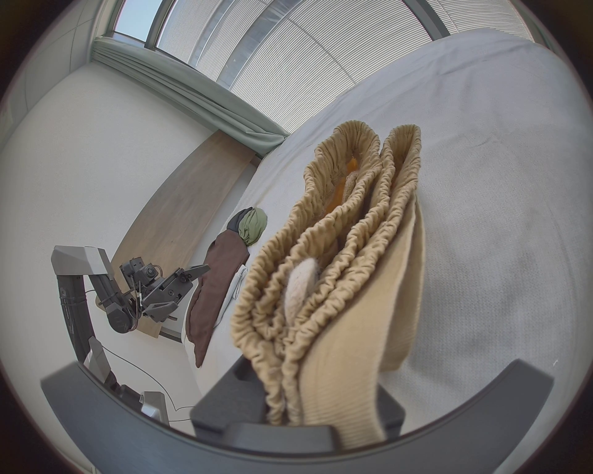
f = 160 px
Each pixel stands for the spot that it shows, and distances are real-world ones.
Q1. Quick check: how far is point (212, 152) from point (328, 101)? Use a full sentence.
A1. In the real scene, point (212, 152) and point (328, 101) are separated by 92.1 cm, point to point.

Q2. depth from camera for point (321, 97)
Use a full sentence.
A2. Point (321, 97) has a depth from the camera of 88.1 cm.

Q3. Who's farther from the camera here, point (208, 151) or point (271, 193)? Use a full sentence.
A3. In terms of distance to the camera, between point (208, 151) and point (271, 193) the larger belongs to point (208, 151).

Q4. How much distance separates the camera from point (212, 152)? Use a full sentence.
A4. Along the camera's viewing axis, point (212, 152) is 104.3 cm out.

Q5. how about point (328, 101), is it farther than 200 cm from the camera
True or false?
A5. False.

Q6. Any idea how far point (243, 114) is from point (321, 97)? Use a full sentence.
A6. Point (243, 114) and point (321, 97) are 58.1 cm apart.

Q7. Guess how far point (243, 114) is from the lens. Use a full sentence.
A7. The distance between the lens and point (243, 114) is 97.7 cm.

Q8. What is the distance between the camera and point (232, 123)? Use a full sentence.
A8. Measured from the camera, point (232, 123) is 100.2 cm away.

